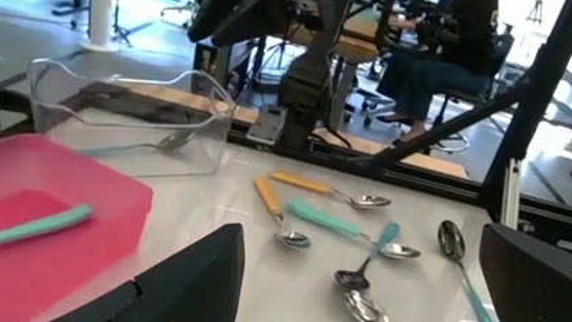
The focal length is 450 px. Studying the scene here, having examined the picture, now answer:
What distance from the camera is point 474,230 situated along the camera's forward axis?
690 mm

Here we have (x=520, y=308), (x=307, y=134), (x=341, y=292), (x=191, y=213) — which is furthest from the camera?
(x=307, y=134)

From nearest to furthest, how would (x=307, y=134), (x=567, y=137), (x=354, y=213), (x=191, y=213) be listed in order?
(x=191, y=213) → (x=354, y=213) → (x=307, y=134) → (x=567, y=137)

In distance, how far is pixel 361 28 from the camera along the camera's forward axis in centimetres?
210.0

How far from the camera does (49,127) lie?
612 millimetres

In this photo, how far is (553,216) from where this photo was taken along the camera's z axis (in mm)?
768

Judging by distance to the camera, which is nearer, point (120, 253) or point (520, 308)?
point (520, 308)

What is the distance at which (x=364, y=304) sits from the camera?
1.527ft

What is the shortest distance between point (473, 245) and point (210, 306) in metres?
0.643

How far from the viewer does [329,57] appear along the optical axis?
0.719 m

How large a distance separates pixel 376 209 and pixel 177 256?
61.6cm

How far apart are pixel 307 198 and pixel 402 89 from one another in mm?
2246

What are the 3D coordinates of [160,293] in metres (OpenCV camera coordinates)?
(-0.019, 0.021, 0.071)

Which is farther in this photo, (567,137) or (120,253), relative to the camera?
(567,137)

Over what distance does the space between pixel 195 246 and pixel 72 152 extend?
0.482 m

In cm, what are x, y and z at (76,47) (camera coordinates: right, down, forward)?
(-150.9, -82.1, 336.8)

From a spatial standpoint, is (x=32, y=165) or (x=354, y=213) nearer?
(x=32, y=165)

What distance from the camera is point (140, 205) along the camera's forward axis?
18.21 inches

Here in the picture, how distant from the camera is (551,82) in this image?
668 millimetres

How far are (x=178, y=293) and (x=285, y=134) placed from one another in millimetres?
715

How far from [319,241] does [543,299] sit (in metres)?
0.504

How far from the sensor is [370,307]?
465 mm

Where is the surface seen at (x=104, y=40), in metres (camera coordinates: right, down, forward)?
(-1.347, -0.897, 3.454)
